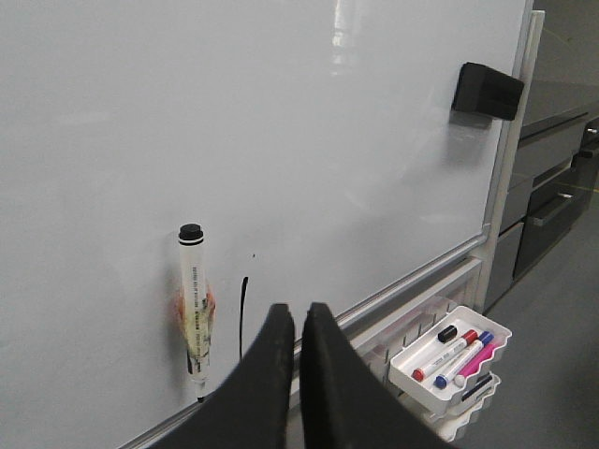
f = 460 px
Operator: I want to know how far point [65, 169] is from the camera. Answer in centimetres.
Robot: 24 cm
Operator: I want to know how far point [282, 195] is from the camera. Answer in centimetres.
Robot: 36 cm
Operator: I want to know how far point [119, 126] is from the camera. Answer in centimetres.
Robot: 26 cm
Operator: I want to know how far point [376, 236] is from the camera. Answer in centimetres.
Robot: 49 cm
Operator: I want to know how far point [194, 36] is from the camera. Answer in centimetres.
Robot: 27 cm
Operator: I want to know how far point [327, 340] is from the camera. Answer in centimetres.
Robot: 9 cm
